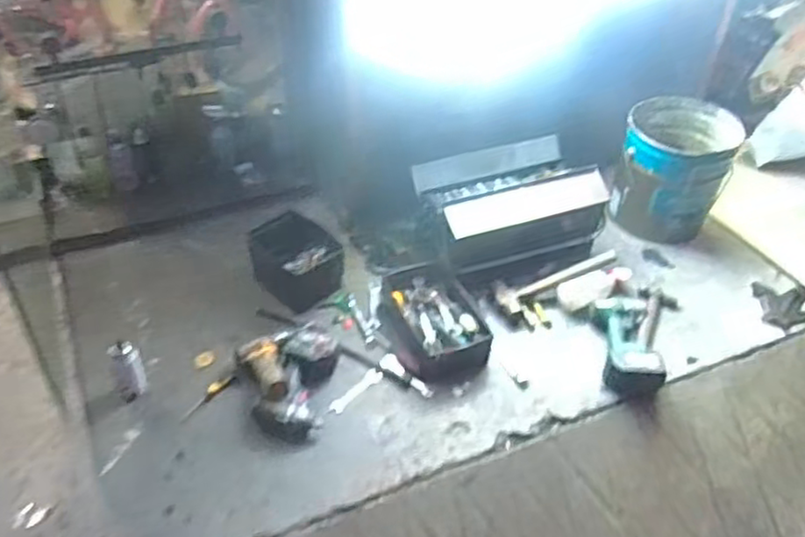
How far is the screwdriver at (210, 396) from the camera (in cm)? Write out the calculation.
Edges: (182, 419), (239, 376)
Real size across the view ~ 16.3 cm
Size in the image = sqrt((239 - 182)**2 + (419 - 376)**2) = 71 px
Focal length ~ 680 px
Distance = focal length * real size / size in the image = 680 * 16.3 / 71 = 156.1 cm
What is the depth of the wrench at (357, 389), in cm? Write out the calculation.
Edges: (329, 413), (378, 372)
Real size across the view ~ 14.7 cm
Size in the image = sqrt((378 - 329)**2 + (413 - 372)**2) = 64 px
Distance = focal length * real size / size in the image = 680 * 14.7 / 64 = 156.2 cm
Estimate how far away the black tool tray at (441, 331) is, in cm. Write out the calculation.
Edges: (395, 271), (467, 378)
Real size across the view ~ 31.9 cm
Size in the image = sqrt((467 - 395)**2 + (378 - 271)**2) = 129 px
Distance = focal length * real size / size in the image = 680 * 31.9 / 129 = 168.2 cm
